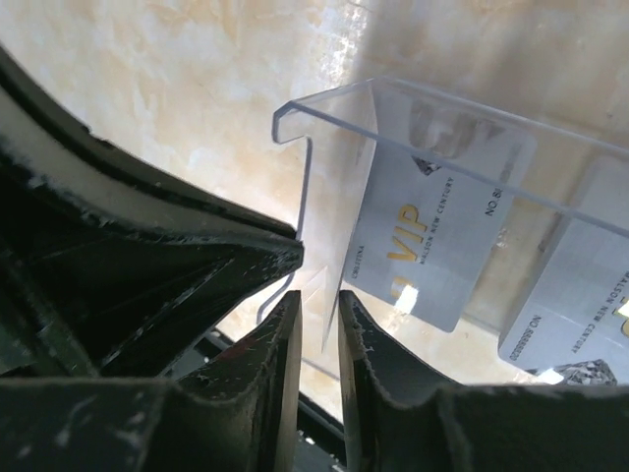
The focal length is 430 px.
Is the surface at [255, 19] set back farther from the camera than the surface at [264, 218]? Answer yes or no. Answer: yes
Is it the surface at [294, 48] or the surface at [532, 309] that's farther from the camera? Answer: the surface at [294, 48]
Calculate the distance from the surface at [479, 211] to the surface at [264, 218]. Answer: 0.07 m
